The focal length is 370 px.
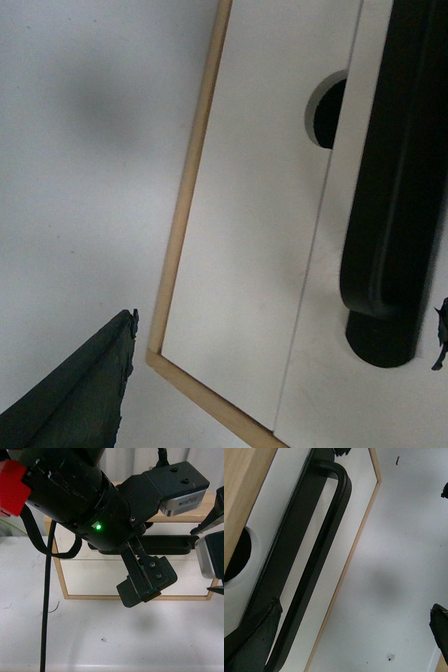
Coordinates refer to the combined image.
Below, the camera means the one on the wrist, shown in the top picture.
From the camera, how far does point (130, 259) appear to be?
25.7 cm

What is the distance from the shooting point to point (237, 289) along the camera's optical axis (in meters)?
0.213

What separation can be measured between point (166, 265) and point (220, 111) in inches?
4.52

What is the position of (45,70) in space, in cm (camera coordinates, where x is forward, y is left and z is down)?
(20.8, 9.8, -8.4)

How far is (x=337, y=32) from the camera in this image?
18.7 centimetres

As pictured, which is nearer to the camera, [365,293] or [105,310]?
[365,293]

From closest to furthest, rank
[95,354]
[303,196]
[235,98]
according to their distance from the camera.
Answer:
1. [95,354]
2. [303,196]
3. [235,98]

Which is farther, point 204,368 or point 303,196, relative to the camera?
point 204,368

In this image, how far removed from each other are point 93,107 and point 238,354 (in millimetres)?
169

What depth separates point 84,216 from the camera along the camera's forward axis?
9.14 inches

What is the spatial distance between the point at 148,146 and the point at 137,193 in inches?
1.32

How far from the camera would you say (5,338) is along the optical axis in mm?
211

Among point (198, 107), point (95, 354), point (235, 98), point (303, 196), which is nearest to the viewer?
point (95, 354)

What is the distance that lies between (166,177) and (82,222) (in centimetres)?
6.7

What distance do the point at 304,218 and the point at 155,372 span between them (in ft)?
0.581

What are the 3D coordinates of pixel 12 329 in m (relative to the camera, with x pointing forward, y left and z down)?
(0.213, 0.119, 0.059)

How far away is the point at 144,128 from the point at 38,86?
67 mm

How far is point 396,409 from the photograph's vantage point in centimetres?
13.8

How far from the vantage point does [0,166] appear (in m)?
0.199

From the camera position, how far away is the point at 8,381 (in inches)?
8.45

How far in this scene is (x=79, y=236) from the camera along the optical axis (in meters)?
0.231

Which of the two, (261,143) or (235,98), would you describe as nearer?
(261,143)

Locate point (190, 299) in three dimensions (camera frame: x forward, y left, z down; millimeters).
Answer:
(245, 22, 50)
